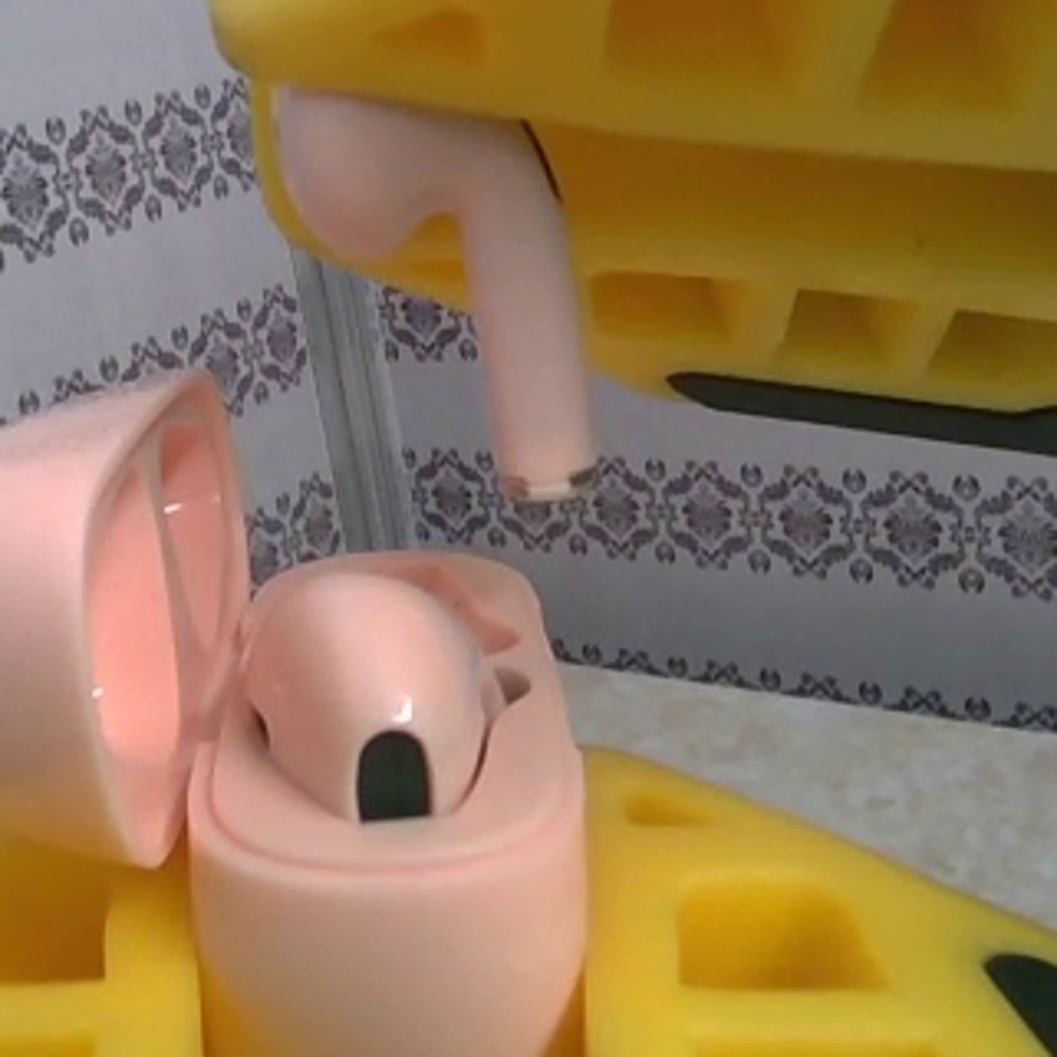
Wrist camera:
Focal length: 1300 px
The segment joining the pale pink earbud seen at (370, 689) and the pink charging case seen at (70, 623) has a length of 15 mm.
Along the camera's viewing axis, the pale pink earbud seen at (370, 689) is 63 mm out.
